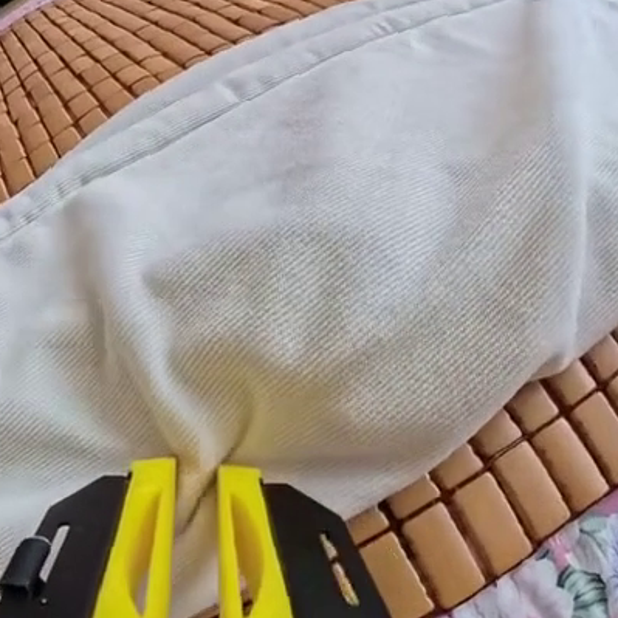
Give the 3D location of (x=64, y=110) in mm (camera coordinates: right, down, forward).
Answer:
(-211, -205, 366)

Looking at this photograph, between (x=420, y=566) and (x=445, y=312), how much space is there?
106 mm

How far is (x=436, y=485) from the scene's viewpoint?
181 mm

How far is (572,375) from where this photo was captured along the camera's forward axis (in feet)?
0.67

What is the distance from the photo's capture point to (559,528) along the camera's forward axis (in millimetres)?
168

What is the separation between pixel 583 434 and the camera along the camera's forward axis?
189mm

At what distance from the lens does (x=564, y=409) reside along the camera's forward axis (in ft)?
0.64

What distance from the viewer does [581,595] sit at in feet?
0.49

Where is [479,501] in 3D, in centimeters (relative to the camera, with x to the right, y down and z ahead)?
(7.9, 7.8, 17.7)

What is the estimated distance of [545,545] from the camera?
0.16m

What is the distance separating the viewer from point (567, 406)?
196mm

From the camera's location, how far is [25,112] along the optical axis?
385 mm

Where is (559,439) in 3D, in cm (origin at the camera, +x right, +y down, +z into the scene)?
(12.1, 5.1, 18.9)
